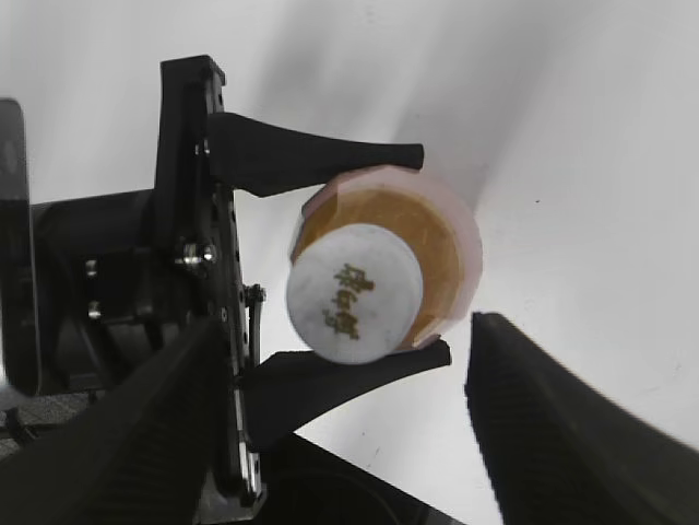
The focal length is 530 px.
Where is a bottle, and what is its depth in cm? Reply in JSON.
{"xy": [387, 252], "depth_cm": 11.7}
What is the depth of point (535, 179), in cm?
31.6
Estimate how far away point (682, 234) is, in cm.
30.4
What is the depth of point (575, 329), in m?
0.322
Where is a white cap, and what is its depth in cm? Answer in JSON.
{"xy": [355, 281], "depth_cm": 11.5}
